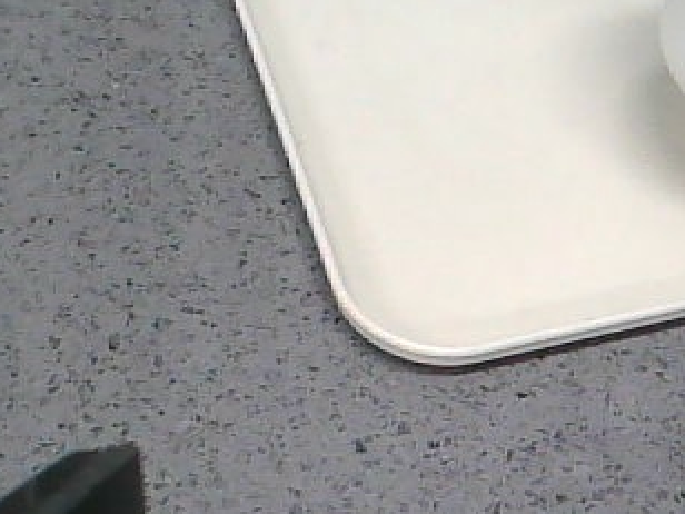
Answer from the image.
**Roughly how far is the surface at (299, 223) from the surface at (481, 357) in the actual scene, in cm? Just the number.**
7.7

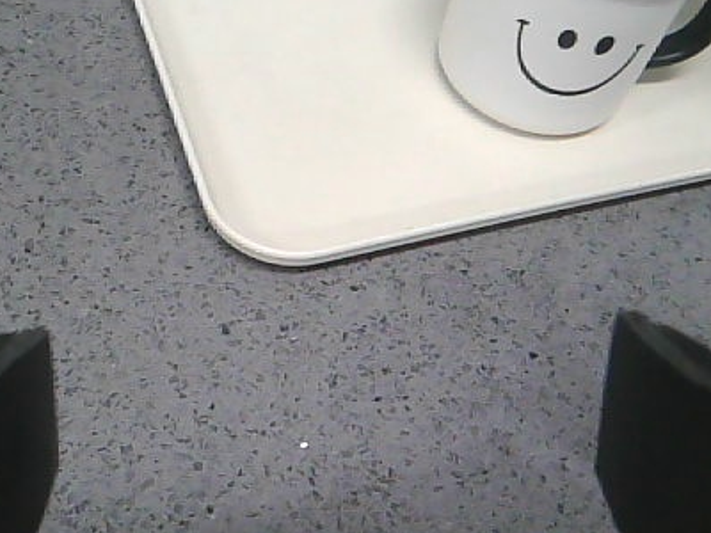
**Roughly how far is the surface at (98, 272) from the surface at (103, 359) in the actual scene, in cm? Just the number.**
3.4

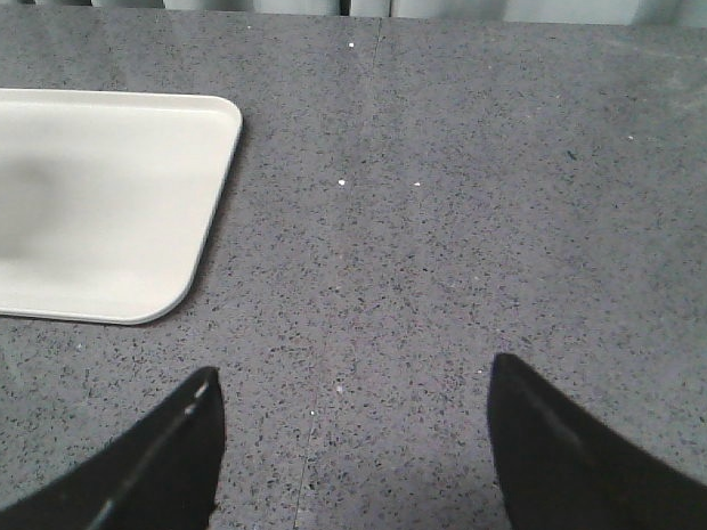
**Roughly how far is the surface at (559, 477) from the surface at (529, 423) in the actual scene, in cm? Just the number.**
1.1

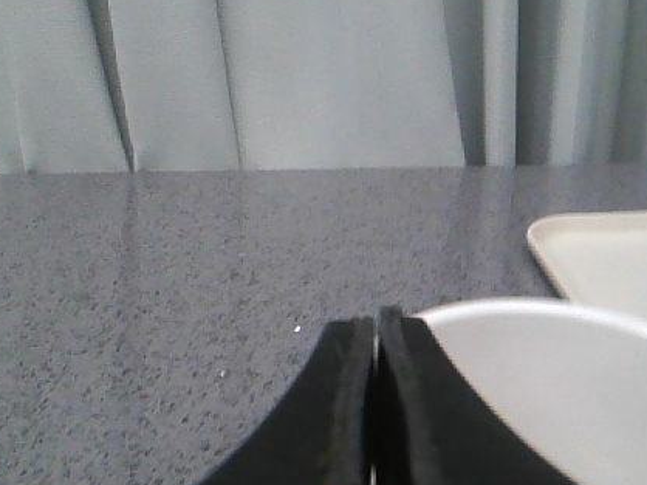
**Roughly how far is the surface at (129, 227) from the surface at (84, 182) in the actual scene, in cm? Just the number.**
12.3

